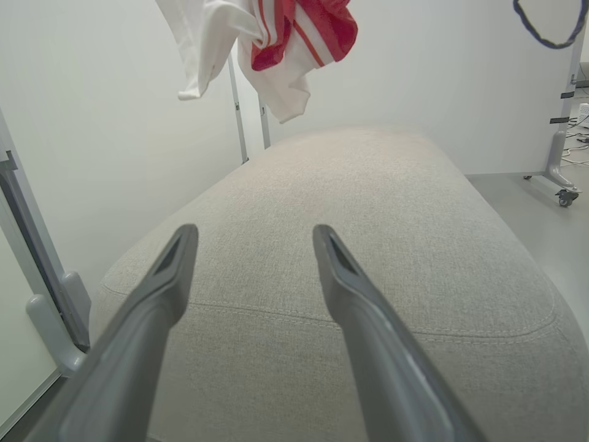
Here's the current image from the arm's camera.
Need to know the nearer one: the seat located at (363,202) or point (582,264). seat located at (363,202)
Estimate, in the real 3D scene, the distance from point (285,184) to the seat located at (363,202). (in m) Just the number. 0.156
Quick check: how far is point (354,318) from point (167,121)? (in m) Just the number. 0.984
Give me the range from the camera to point (445,272). (in m) Just the number. 0.300
